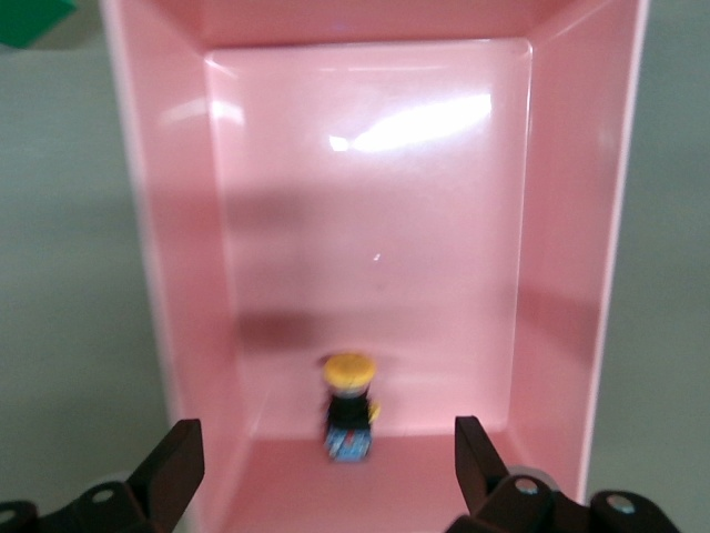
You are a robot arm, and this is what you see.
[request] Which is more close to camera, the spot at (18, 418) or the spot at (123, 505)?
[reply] the spot at (123, 505)
